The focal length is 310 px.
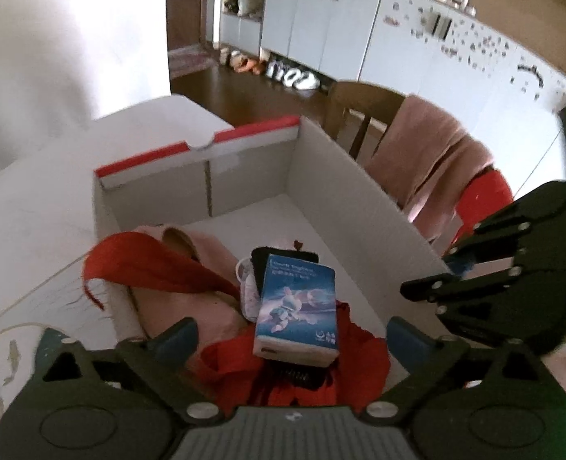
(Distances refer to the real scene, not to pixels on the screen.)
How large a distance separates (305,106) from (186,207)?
6.329 ft

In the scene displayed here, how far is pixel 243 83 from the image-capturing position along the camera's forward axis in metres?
2.183

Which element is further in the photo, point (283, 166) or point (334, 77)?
point (334, 77)

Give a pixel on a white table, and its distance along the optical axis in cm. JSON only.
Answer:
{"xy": [30, 204], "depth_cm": 32.7}

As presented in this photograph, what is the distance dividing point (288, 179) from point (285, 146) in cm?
4.9

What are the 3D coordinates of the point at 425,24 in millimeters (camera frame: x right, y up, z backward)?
(771, 1156, -1282)

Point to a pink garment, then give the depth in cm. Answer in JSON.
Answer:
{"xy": [197, 302], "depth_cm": 22.6}

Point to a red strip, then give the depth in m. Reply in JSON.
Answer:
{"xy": [148, 264], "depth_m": 0.195}

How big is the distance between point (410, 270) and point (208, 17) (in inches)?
123.76

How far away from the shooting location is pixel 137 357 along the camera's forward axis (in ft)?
0.261

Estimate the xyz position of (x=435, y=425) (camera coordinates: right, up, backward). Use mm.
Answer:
(31, -40, -47)

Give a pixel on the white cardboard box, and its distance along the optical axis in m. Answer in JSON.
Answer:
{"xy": [360, 204], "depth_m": 0.271}

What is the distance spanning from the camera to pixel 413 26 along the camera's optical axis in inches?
52.60

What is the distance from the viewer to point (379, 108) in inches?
23.15

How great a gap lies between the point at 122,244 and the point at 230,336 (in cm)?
10.2

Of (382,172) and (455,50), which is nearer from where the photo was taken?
(382,172)

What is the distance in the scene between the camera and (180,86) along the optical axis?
2101mm

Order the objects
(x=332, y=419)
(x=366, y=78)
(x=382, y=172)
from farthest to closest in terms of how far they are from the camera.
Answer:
(x=366, y=78) > (x=382, y=172) > (x=332, y=419)

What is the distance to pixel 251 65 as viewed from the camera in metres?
2.301

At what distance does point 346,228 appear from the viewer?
11.84 inches

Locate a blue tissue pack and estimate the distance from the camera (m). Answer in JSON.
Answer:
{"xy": [299, 306], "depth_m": 0.192}

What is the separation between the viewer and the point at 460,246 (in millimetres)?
198
